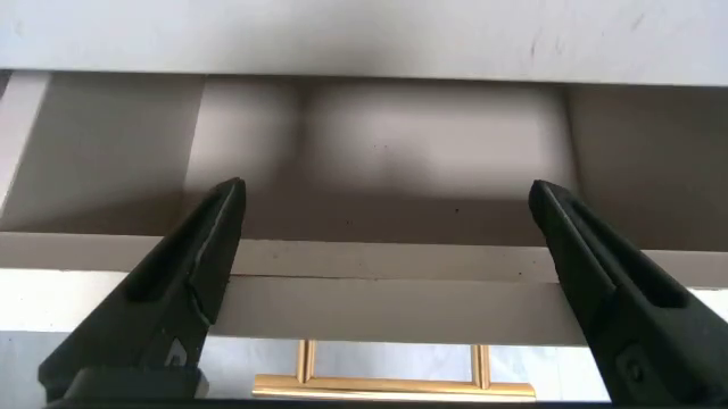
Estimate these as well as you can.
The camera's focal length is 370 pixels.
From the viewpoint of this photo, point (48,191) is 17.7 centimetres away.
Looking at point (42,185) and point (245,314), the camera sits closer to point (245,314).
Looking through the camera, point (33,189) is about 17.0 centimetres away.
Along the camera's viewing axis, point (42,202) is 17.3 centimetres out.
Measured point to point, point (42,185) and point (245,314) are 13.3 centimetres apart.
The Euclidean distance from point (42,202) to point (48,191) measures 0.7 centimetres.
